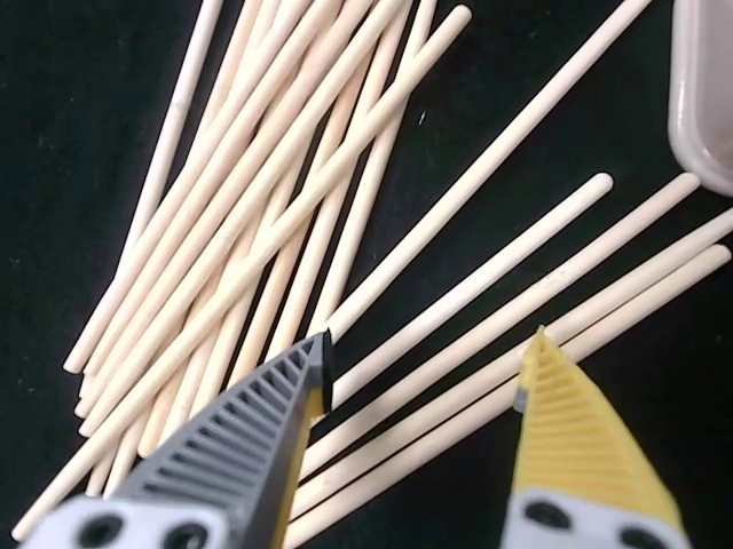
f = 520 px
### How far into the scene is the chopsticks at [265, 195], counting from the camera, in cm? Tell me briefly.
That's 15.6 cm.

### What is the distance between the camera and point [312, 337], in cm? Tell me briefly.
Somewhere near 12.2 cm.

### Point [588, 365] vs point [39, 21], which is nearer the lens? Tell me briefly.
Point [588, 365], I think.

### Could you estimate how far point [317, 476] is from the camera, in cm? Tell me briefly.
It's 14.3 cm away.

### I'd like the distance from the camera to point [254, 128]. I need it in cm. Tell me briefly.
Point [254, 128] sits about 16.1 cm away.

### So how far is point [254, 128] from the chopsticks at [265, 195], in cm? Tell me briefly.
Straight line: 2.2 cm.

